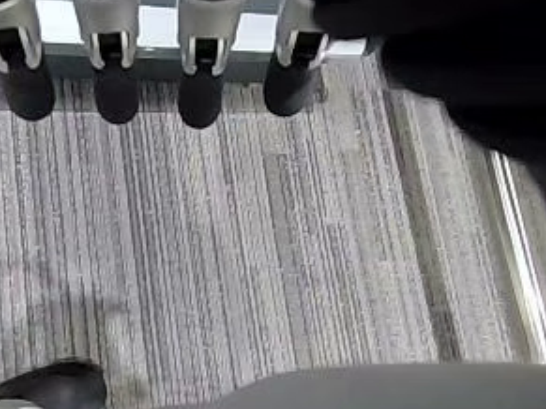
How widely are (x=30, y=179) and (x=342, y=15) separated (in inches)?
22.82

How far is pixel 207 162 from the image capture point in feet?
2.238

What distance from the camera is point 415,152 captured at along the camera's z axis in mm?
810

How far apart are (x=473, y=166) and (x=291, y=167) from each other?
10.74 inches

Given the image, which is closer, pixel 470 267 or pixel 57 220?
pixel 57 220

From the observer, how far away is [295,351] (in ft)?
2.185

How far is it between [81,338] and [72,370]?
0.033 meters

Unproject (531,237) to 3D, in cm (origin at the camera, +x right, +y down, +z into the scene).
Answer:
(34.5, 4.7, 84.5)

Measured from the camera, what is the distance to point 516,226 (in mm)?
836

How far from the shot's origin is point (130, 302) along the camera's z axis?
0.601 metres

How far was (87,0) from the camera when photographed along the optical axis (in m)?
0.127

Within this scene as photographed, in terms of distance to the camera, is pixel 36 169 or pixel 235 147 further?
pixel 235 147

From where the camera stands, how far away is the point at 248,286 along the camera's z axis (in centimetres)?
66.3

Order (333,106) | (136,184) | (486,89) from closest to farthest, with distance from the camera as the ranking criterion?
(486,89) < (136,184) < (333,106)

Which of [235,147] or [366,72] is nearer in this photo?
[235,147]

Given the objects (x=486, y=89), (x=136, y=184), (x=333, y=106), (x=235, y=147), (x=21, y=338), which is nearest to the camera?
(x=486, y=89)

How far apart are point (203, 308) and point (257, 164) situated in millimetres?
189

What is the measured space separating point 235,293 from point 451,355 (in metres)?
0.294

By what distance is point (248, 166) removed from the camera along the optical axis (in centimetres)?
70.4

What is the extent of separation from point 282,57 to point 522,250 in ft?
2.485

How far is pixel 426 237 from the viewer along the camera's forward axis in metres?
0.782

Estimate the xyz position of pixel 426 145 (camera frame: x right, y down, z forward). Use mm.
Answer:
(201, -77, 821)

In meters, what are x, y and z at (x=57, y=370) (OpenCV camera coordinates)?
(-0.214, 0.165, 0.547)
